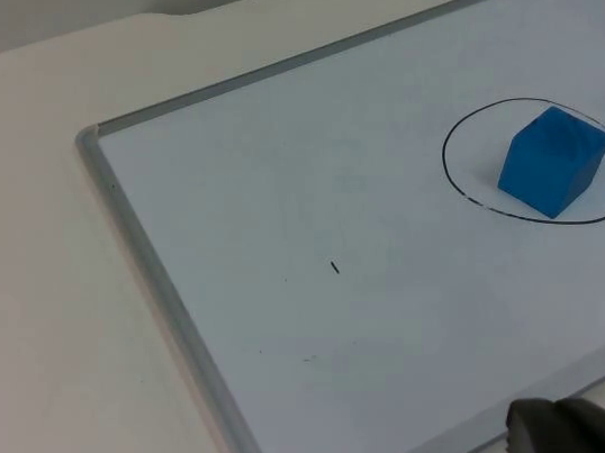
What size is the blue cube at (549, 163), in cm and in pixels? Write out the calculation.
Actual size ≈ 6.8 cm
Endpoints: (529, 204), (574, 117)
Size in the image = sqrt((574 - 529)^2 + (204 - 117)^2) = 98 px
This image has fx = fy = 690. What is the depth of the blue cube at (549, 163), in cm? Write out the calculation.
Distance = focal length * actual size / size in the image = 690 * 6.8 / 98 = 47.9 cm
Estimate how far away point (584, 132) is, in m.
0.49
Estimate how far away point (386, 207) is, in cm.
52.4
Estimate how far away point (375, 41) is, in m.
0.67
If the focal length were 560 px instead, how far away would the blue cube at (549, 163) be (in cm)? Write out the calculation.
Distance = focal length * actual size / size in the image = 560 * 6.8 / 98 = 38.9 cm
